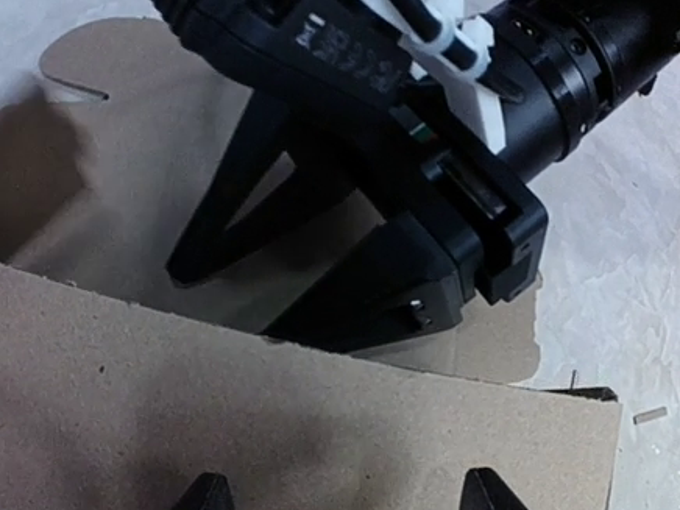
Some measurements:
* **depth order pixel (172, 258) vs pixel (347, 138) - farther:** pixel (172, 258)
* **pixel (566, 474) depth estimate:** 12 centimeters
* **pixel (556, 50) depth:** 16 centimeters
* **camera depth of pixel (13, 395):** 10 centimeters
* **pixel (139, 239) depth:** 21 centimeters
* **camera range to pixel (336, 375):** 11 centimeters
